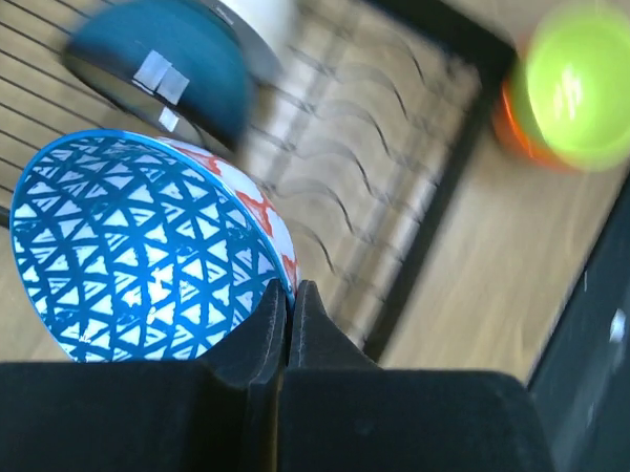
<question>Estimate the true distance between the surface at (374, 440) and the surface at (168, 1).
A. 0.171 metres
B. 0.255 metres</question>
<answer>B. 0.255 metres</answer>
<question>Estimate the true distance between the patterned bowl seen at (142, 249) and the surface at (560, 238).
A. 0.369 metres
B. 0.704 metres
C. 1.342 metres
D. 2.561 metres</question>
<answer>A. 0.369 metres</answer>
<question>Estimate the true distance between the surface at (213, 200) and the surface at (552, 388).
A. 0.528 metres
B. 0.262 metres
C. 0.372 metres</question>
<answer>C. 0.372 metres</answer>
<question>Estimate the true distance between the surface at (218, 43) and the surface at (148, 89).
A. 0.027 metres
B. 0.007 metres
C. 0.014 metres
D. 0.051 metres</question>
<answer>D. 0.051 metres</answer>
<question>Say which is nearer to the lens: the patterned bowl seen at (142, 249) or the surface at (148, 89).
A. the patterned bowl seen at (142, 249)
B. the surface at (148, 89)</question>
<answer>A. the patterned bowl seen at (142, 249)</answer>
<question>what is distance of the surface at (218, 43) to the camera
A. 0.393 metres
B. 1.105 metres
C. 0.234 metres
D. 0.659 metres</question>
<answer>C. 0.234 metres</answer>
